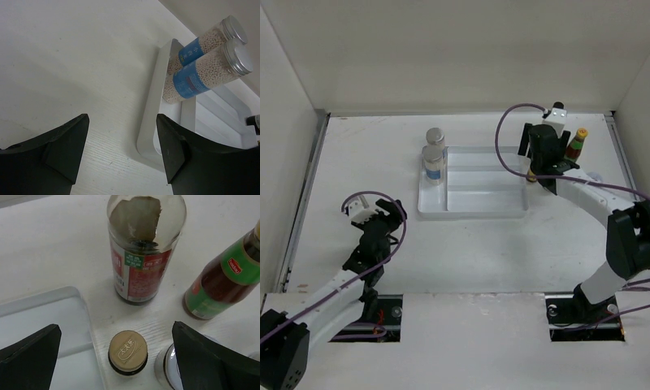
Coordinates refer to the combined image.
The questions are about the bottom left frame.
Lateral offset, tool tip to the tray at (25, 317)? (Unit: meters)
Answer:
left 0.134 meters
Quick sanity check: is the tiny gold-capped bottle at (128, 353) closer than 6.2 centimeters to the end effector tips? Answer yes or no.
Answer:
yes
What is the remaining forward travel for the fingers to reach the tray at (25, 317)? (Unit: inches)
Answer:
4.1 inches
